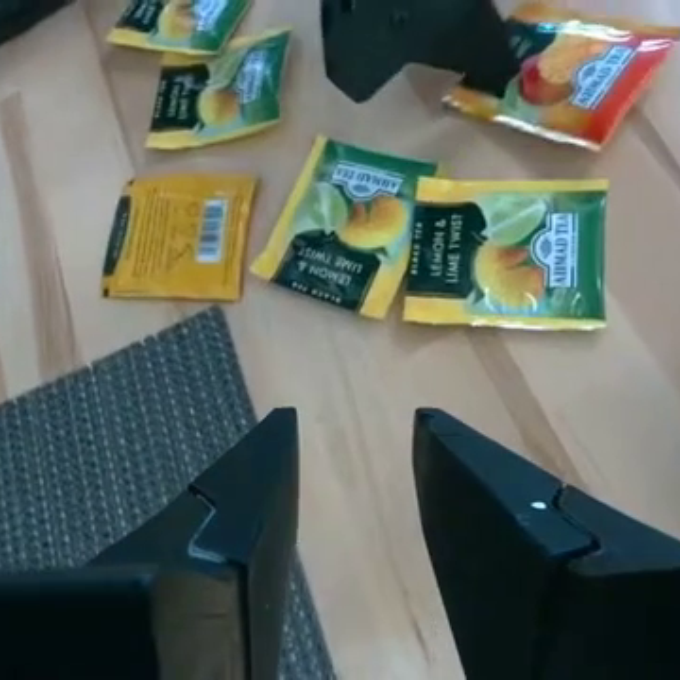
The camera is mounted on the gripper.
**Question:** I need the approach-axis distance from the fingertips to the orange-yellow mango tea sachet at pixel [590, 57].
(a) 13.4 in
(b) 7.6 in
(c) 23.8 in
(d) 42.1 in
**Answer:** (b) 7.6 in

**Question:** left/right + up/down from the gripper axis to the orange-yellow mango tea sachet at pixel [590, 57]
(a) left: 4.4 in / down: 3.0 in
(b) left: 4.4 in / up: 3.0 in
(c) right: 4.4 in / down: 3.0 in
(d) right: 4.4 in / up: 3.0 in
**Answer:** (d) right: 4.4 in / up: 3.0 in

